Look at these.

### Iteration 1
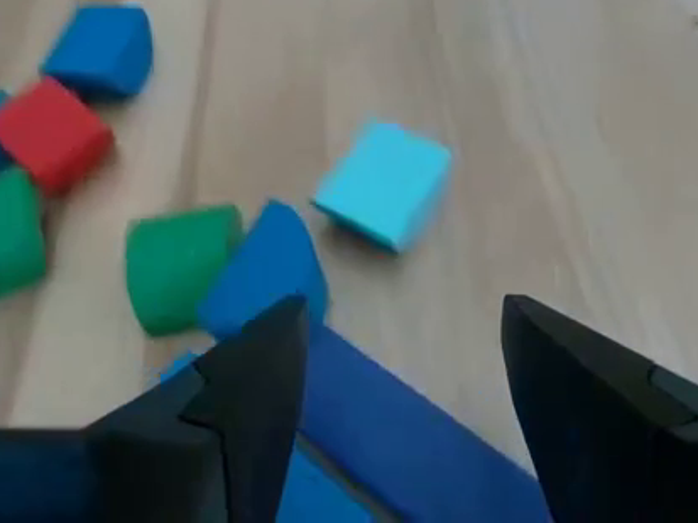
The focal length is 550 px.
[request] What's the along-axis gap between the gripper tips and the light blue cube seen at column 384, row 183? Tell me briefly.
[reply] Close to 6 cm.
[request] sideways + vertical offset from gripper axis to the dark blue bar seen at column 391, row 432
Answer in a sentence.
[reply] That's 0 cm to the left and 4 cm down.

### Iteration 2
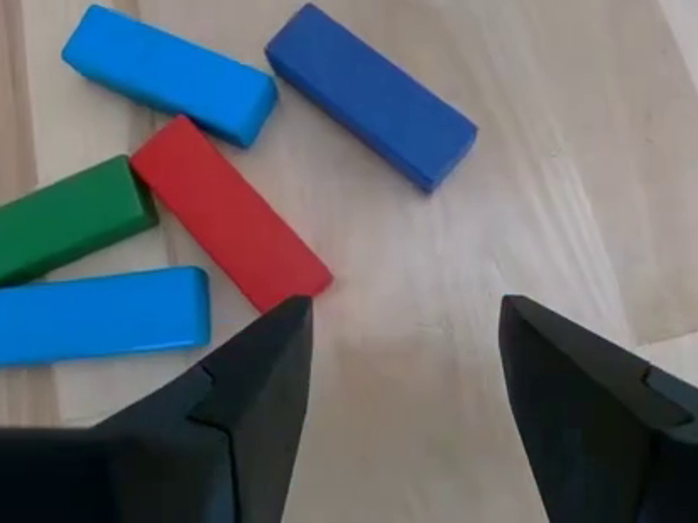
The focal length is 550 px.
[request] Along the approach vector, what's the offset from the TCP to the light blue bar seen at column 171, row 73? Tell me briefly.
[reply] 10 cm more.
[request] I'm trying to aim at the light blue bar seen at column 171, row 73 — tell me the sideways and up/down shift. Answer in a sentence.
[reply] 7 cm to the left and 4 cm up should do it.

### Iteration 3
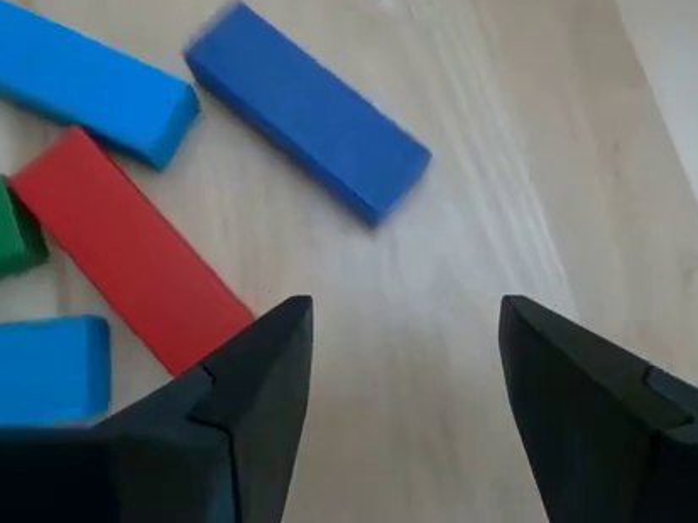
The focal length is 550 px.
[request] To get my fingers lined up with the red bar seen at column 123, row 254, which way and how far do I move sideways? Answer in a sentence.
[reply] It comes to 7 cm to the left.
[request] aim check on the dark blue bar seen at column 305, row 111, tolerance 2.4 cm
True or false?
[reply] false
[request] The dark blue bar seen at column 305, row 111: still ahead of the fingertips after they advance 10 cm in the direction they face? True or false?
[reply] false
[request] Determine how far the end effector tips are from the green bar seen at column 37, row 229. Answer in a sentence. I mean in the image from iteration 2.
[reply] Distance is 13 cm.
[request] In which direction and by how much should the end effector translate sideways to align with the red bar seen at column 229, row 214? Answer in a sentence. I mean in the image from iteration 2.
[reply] It comes to 5 cm to the left.

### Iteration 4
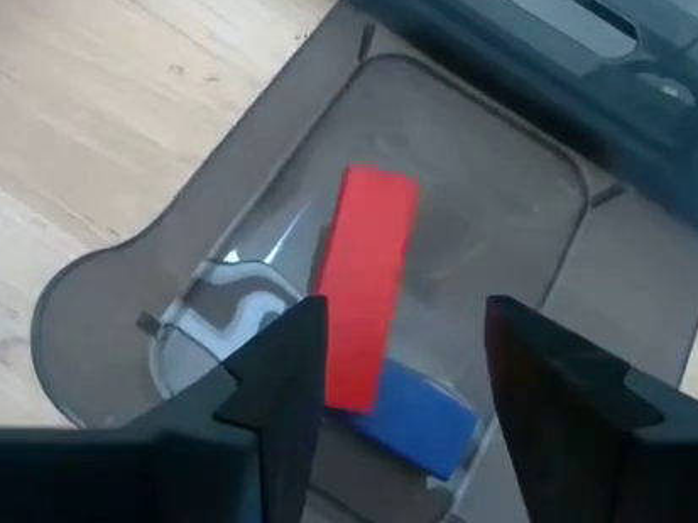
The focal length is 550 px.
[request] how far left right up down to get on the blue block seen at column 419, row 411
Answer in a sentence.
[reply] Correction is 1 cm to the right and 7 cm down.
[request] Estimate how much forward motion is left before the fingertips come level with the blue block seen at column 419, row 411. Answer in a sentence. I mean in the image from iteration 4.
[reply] The blue block seen at column 419, row 411 is 6 cm ahead.
